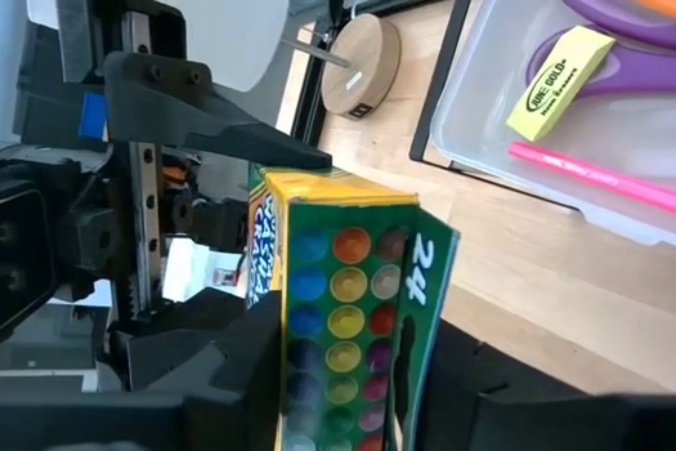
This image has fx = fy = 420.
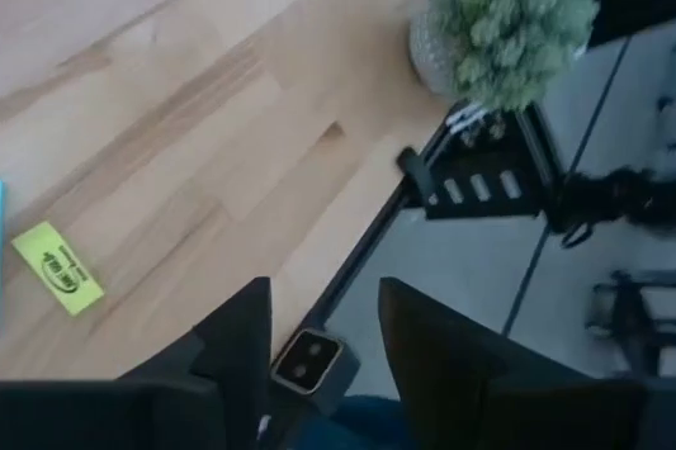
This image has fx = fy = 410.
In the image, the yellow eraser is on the left.
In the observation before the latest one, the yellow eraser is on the right.
